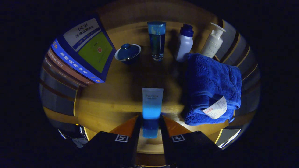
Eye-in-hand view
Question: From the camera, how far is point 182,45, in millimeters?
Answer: approx. 139 mm

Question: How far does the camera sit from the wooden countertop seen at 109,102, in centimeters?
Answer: approx. 18.2 cm

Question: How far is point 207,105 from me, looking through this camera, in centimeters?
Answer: approx. 9.4 cm

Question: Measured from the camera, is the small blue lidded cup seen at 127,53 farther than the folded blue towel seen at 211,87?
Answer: yep

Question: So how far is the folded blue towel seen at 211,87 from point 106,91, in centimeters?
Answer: approx. 24.8 cm

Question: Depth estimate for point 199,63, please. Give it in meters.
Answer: approx. 0.115 m

